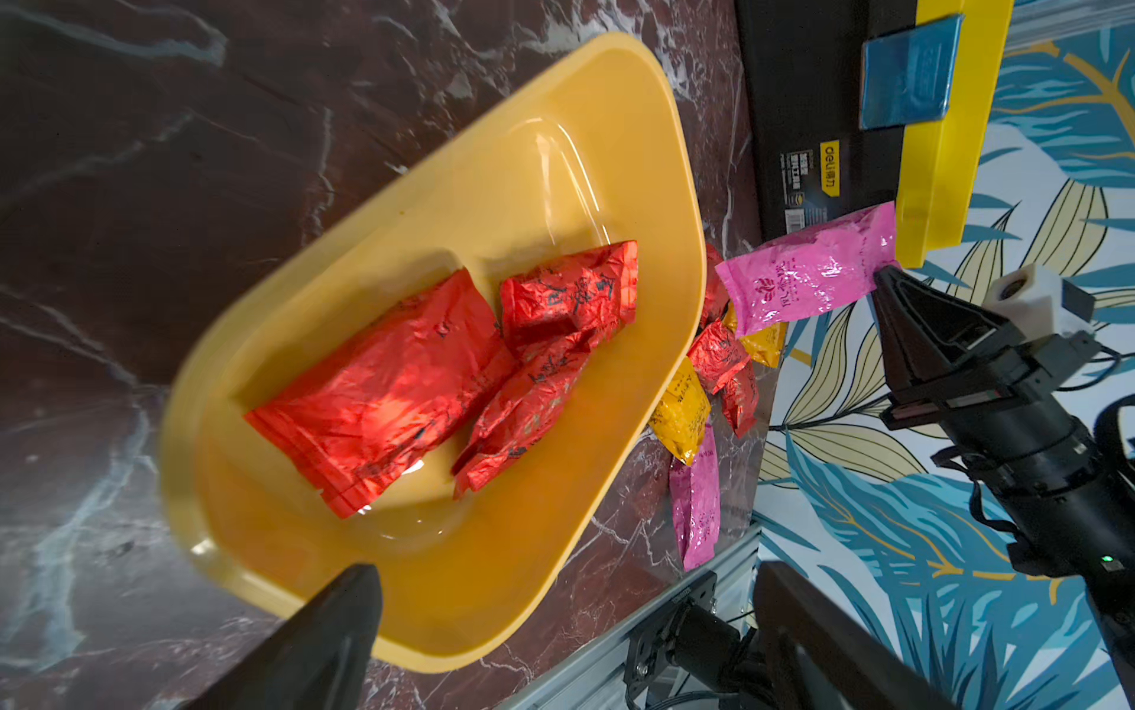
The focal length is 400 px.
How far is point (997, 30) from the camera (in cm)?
27.7
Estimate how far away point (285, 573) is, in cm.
11.3
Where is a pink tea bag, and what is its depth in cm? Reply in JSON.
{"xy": [810, 272], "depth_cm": 27.4}
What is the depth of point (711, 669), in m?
0.411
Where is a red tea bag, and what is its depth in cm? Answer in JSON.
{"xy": [404, 383], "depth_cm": 15.8}
